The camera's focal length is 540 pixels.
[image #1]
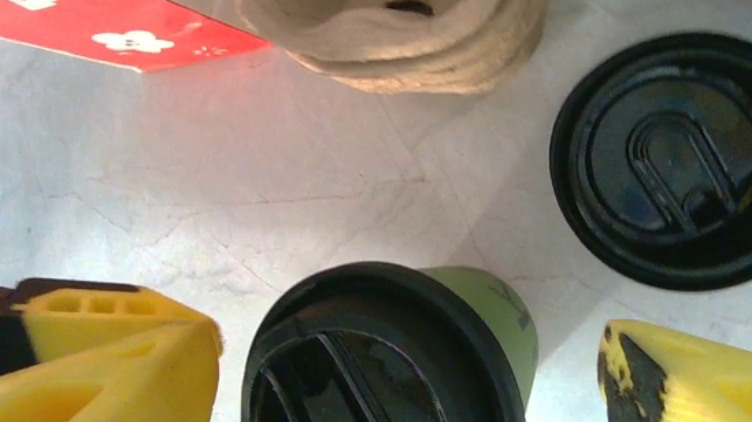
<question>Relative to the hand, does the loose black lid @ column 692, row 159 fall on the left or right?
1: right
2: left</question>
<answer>1</answer>
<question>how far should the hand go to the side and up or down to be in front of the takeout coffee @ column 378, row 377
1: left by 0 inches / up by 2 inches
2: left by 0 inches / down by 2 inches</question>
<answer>2</answer>
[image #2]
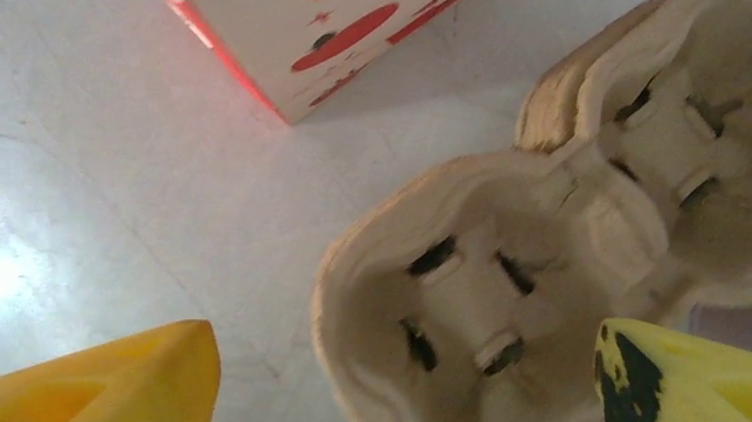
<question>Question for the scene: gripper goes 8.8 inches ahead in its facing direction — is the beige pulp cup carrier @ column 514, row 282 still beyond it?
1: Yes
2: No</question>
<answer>2</answer>
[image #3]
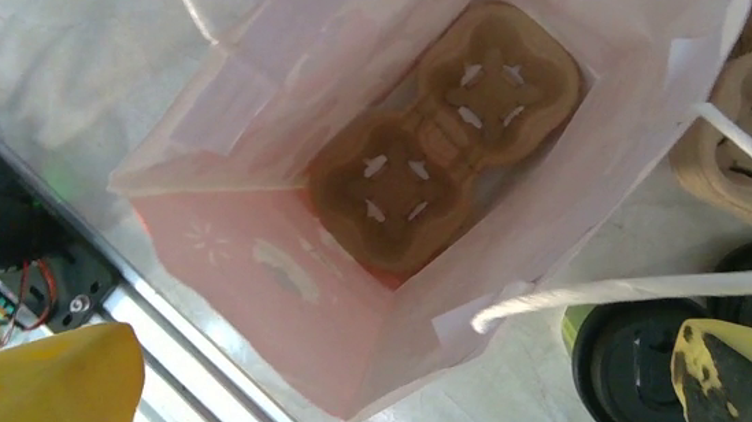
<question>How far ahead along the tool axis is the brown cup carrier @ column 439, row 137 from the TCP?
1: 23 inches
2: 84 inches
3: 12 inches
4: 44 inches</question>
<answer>3</answer>
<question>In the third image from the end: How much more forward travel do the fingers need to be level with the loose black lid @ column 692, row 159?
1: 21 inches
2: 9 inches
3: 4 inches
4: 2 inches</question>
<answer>3</answer>
